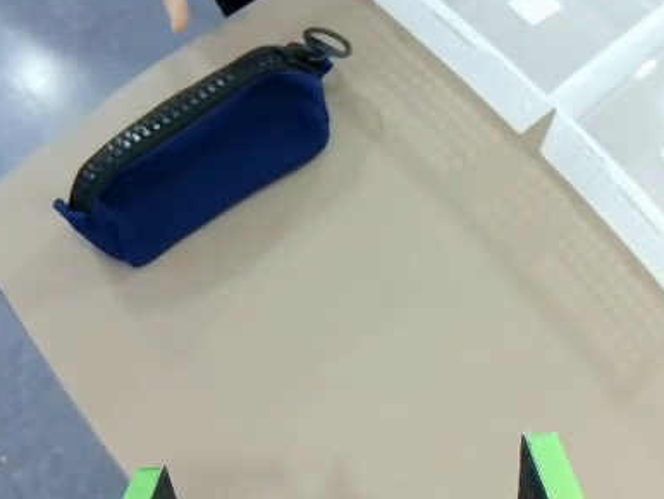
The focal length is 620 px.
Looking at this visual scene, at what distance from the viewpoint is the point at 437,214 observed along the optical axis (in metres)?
0.497

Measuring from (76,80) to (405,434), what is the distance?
151.9cm

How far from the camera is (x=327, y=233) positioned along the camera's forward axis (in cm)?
48.7

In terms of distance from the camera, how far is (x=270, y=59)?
1.424 feet

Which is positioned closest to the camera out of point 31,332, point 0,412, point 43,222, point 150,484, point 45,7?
point 150,484

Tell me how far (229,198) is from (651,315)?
0.359 meters

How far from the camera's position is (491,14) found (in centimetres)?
56.9

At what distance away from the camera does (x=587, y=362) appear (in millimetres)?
461

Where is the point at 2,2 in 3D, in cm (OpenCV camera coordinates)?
(-104.4, -81.4, 171.0)

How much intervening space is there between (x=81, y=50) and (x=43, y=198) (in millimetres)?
1348

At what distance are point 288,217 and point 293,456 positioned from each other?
18.4 centimetres

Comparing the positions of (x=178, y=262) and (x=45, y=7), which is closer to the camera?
(x=178, y=262)

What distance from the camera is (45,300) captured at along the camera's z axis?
0.460 meters

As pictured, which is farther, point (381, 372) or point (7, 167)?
point (7, 167)

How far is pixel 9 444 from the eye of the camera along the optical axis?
127.2 cm

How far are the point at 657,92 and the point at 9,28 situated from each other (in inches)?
71.06

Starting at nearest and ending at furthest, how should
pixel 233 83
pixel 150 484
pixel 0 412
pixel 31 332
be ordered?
pixel 150 484, pixel 233 83, pixel 31 332, pixel 0 412

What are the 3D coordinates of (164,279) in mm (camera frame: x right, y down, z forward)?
(-129, 22, 469)

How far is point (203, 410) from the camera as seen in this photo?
1.435ft

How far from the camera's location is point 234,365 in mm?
449

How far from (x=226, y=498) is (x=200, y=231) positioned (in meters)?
0.205

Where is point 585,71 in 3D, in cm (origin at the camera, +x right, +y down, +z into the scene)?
(20.5, -14.5, 46.4)

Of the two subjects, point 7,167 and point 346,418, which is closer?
point 346,418
